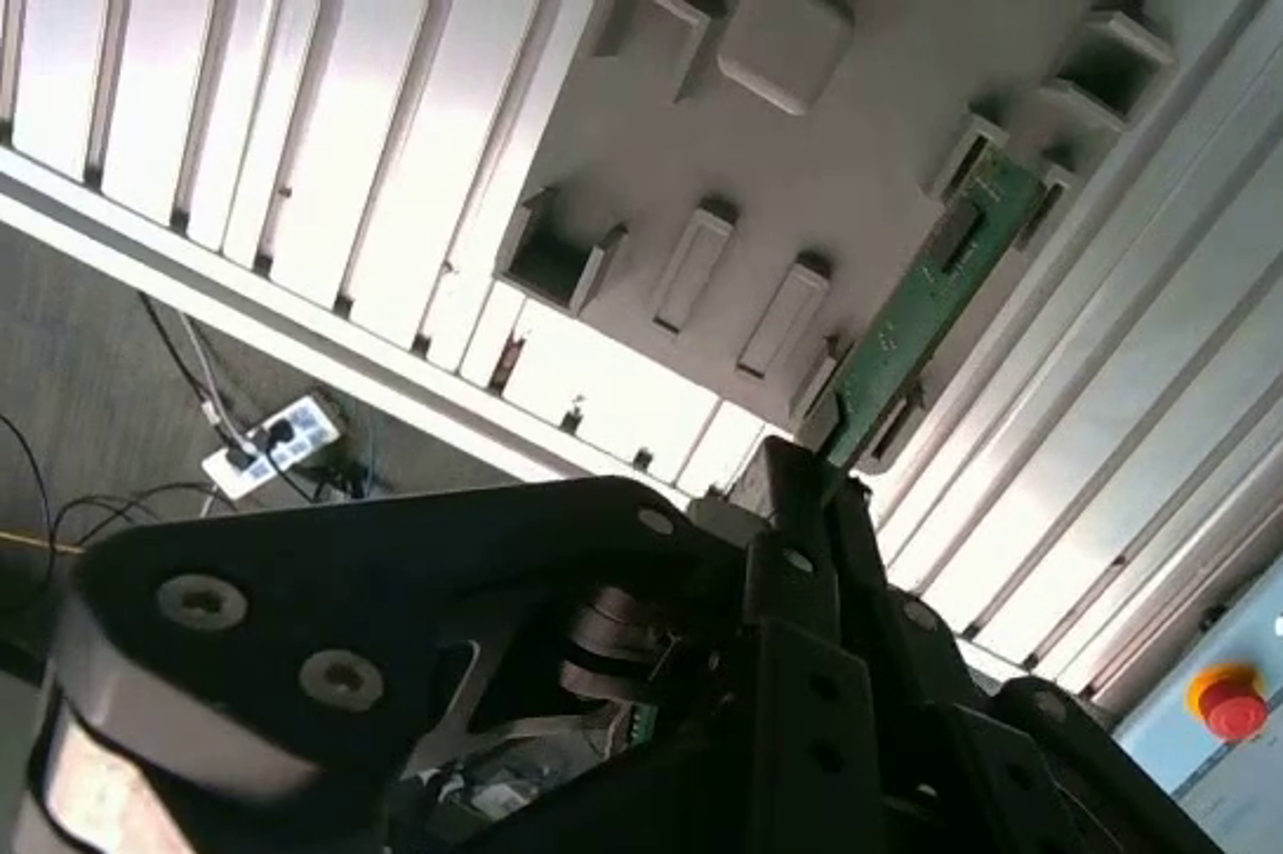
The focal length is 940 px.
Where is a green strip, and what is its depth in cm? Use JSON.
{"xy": [999, 194], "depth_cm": 15.4}
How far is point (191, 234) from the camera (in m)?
0.43
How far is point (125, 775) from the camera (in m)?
0.07
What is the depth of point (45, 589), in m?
1.60
